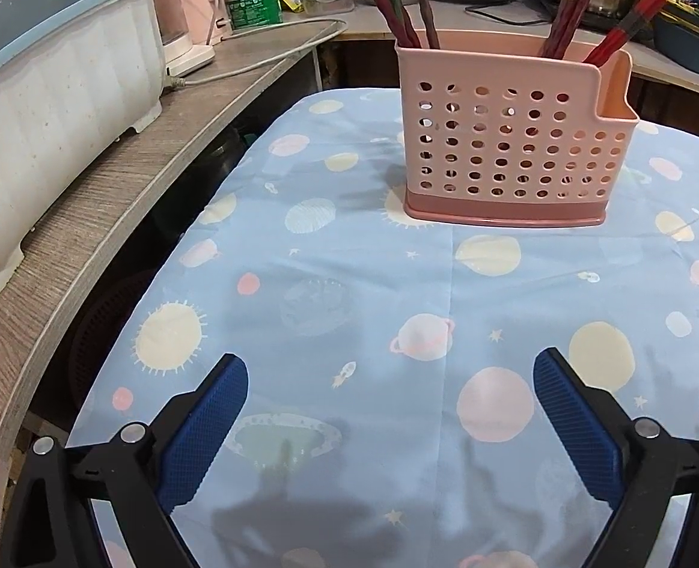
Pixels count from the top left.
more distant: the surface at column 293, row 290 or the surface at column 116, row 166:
surface at column 116, row 166
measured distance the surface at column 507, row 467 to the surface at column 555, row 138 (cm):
22.0
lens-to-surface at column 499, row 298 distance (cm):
24.5
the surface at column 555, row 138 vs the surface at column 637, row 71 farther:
surface at column 637, row 71
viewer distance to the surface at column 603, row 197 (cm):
25.3
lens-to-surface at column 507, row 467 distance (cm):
17.8
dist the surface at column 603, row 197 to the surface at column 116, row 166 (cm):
48.1
